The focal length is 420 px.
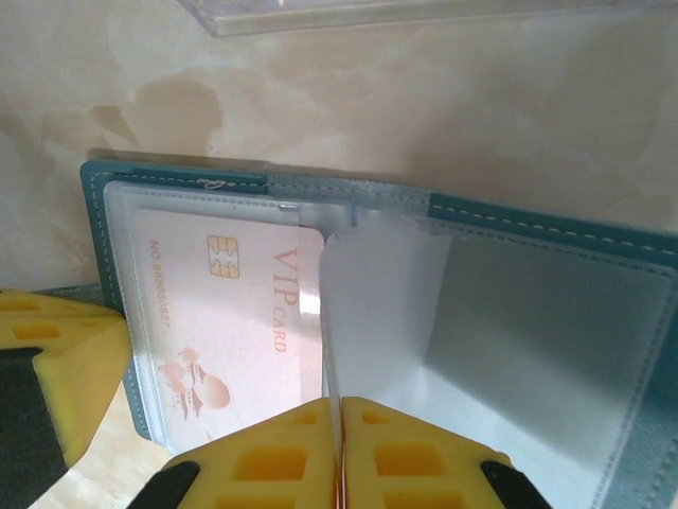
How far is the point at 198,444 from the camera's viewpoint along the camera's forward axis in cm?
13.9

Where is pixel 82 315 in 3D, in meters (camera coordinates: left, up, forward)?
(0.077, -0.017, 0.123)

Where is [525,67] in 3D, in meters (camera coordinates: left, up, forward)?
(-0.038, 0.039, 0.084)

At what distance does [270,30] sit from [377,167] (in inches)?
1.56

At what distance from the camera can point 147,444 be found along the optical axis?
16.4 centimetres

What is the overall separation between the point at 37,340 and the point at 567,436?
0.440ft

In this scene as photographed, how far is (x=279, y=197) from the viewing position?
10.3 centimetres

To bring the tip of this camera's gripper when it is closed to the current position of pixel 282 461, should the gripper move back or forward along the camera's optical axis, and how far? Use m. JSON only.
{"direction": "back", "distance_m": 0.023}

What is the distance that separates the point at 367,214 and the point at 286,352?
43 millimetres

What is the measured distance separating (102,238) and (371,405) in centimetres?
9.4

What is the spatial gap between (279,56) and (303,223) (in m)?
0.039

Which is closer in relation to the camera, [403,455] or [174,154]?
[403,455]

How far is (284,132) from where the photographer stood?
103mm

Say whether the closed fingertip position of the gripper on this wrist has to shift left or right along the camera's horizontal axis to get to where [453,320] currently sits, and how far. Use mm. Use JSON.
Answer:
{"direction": "right", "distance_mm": 28}

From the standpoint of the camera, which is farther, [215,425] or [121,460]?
[121,460]

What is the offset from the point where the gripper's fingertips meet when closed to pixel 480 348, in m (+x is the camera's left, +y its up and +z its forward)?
(-0.035, 0.013, 0.011)

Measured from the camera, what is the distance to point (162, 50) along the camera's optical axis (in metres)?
0.103

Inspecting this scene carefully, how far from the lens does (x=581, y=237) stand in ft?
0.298

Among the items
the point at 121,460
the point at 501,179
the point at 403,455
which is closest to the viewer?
the point at 403,455

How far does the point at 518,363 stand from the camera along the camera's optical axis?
102 millimetres

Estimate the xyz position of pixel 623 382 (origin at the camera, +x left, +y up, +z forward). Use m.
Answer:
(-0.065, -0.028, 0.094)

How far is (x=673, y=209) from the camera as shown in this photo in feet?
0.285

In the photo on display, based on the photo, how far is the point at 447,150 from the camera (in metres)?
0.094

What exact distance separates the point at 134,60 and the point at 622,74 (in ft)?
0.368

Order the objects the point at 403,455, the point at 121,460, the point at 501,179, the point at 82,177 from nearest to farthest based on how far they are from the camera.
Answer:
1. the point at 403,455
2. the point at 501,179
3. the point at 82,177
4. the point at 121,460

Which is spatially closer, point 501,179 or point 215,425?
point 501,179

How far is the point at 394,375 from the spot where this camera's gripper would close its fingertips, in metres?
0.024
